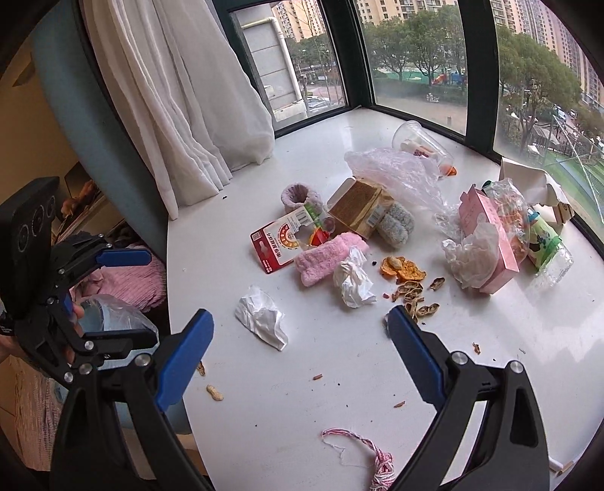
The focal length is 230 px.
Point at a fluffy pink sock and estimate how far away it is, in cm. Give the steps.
Position in the image: (317, 263)
Opposite edges: (301, 272), (360, 237)
Apparent size = sqrt((360 - 301)^2 + (272 - 237)^2) = 69 px
Physical size: about 9.8 cm
Distance = focal length * physical size / apparent size = 230 * 9.8 / 69 = 32.7 cm
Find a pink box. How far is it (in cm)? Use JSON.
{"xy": [476, 208], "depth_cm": 26.4}
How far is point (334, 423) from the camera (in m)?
0.20
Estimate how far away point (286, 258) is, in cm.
36.7
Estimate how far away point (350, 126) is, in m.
0.66
